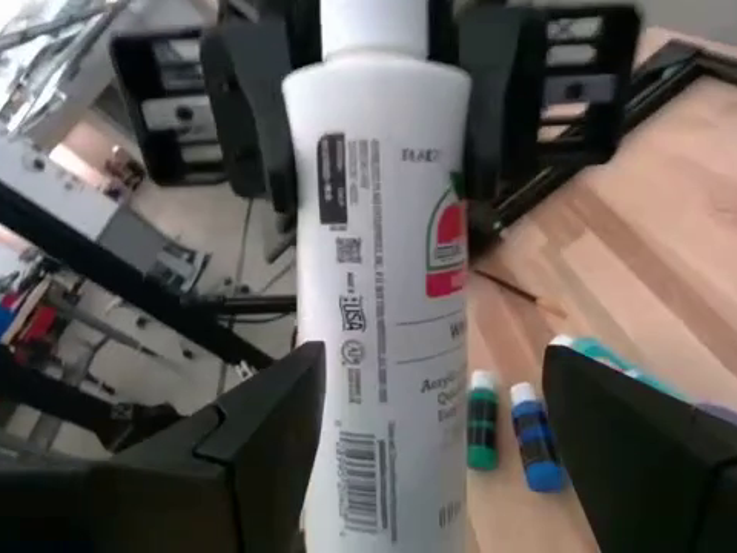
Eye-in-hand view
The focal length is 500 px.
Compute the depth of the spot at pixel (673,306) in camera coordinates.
453 millimetres
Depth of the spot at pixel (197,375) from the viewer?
3286 millimetres
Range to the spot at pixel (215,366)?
3186 millimetres
